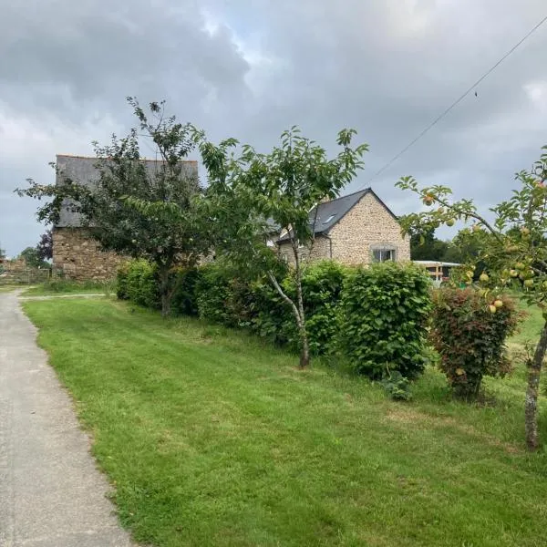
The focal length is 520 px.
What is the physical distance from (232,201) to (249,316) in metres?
3.46

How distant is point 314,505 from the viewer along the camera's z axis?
3.47 metres

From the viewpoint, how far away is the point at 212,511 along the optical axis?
3.44 meters

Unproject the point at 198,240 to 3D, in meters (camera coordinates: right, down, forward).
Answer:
(-1.91, -0.85, 13.31)

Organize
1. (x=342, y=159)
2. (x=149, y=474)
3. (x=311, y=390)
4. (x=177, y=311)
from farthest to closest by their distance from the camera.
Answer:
(x=177, y=311) → (x=342, y=159) → (x=311, y=390) → (x=149, y=474)

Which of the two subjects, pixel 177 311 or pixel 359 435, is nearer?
pixel 359 435

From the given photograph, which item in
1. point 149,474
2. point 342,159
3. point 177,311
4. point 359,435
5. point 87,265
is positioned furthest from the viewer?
point 87,265

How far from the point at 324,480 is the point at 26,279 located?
35679mm

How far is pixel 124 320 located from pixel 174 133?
5.26 meters

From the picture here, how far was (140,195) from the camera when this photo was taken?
13164 mm

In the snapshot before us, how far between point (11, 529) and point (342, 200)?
3305cm

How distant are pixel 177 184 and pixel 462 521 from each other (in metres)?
11.6

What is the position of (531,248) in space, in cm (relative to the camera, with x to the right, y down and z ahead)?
(176, -17, 358)

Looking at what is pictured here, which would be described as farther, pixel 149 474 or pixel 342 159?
pixel 342 159

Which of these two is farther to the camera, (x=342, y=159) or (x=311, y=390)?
(x=342, y=159)

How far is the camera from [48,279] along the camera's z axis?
33.0 metres

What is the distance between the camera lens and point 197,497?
11.9 feet

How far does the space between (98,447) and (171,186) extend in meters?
9.72

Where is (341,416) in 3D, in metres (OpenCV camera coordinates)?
(0.71, 1.49, 5.46)

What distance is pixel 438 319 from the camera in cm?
609

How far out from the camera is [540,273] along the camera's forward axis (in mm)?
3666

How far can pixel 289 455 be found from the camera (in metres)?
4.38

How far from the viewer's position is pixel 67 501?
3.65m
